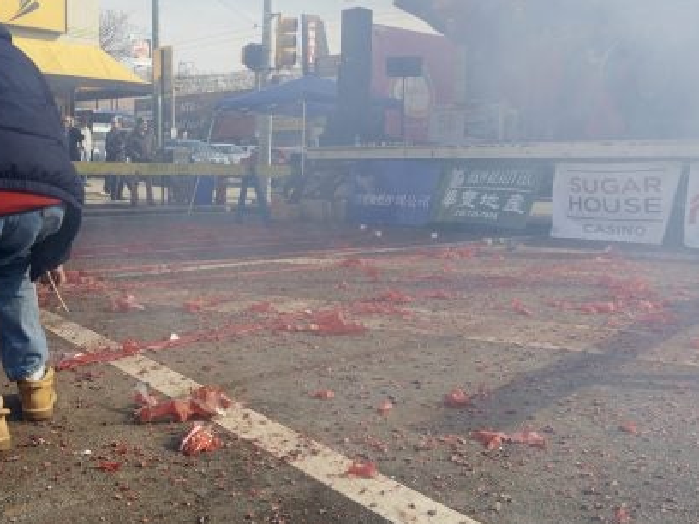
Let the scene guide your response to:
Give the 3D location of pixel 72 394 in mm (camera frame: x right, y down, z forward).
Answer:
(-1258, 604, 3435)

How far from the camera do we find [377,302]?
5.92m

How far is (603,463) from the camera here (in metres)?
2.88

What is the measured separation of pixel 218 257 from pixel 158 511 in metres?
6.11

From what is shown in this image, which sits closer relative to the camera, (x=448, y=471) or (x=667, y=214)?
(x=448, y=471)

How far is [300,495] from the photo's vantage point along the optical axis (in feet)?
8.20

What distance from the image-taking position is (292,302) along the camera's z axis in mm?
5852

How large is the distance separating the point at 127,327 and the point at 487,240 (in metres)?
6.43

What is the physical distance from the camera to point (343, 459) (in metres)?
2.80

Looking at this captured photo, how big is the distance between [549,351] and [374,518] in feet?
7.90

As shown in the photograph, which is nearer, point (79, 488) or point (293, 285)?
point (79, 488)

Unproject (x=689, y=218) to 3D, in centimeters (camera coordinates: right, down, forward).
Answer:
(406, -52, 975)

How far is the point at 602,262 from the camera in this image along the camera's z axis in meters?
8.55

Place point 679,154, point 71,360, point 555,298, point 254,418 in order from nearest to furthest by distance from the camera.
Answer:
point 254,418 < point 71,360 < point 555,298 < point 679,154

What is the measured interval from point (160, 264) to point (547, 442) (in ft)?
17.7

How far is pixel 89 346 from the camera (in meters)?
4.30

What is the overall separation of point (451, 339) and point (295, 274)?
2706 mm

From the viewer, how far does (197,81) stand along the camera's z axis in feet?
223

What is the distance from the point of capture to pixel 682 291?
6.67m

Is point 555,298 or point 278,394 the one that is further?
point 555,298

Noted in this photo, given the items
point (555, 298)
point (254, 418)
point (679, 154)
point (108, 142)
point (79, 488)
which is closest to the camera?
point (79, 488)

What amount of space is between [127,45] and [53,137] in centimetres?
6082

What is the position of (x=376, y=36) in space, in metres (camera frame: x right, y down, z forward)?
(0.89, -7.81, 27.26)
